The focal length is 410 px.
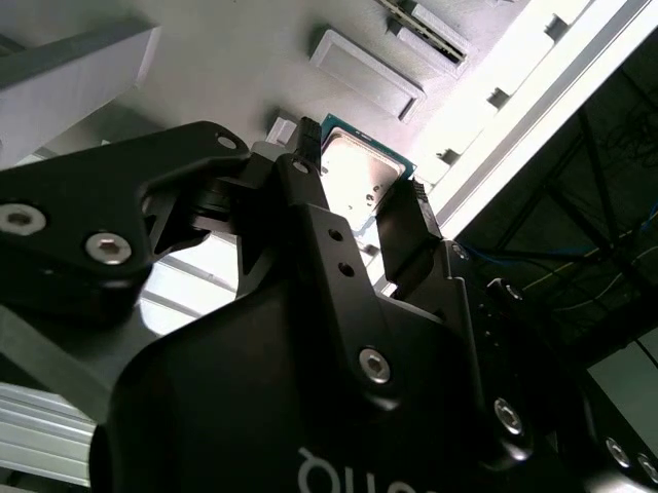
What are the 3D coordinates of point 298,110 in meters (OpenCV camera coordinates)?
(-0.015, -0.071, 0.214)

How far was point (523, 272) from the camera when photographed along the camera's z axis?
4.377 feet

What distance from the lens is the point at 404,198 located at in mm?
158

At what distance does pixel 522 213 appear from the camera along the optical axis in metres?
1.20

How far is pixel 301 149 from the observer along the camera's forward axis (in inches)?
5.22

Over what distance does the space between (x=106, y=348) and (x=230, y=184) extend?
0.186 feet

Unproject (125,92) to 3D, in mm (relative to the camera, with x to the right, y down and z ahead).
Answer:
(-104, -79, 209)

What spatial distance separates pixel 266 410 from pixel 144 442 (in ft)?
0.06

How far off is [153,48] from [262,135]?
0.07m

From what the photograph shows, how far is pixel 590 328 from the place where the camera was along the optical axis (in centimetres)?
148.6

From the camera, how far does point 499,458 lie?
0.07 m

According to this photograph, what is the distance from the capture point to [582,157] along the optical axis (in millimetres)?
1107

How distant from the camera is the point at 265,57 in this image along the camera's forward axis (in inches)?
7.84

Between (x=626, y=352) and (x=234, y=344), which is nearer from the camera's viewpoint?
(x=234, y=344)

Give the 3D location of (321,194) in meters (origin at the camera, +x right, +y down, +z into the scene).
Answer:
(-0.001, -0.014, 0.112)

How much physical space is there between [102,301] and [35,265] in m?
0.01

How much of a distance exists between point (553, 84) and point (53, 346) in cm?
24.5

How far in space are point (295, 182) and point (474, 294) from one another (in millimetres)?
55

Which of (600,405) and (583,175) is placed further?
(583,175)

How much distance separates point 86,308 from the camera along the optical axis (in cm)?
6.5

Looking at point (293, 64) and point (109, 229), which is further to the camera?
point (293, 64)

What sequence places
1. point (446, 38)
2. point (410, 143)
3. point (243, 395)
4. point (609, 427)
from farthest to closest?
1. point (410, 143)
2. point (446, 38)
3. point (609, 427)
4. point (243, 395)

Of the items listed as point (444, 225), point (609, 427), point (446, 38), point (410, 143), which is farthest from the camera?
point (444, 225)
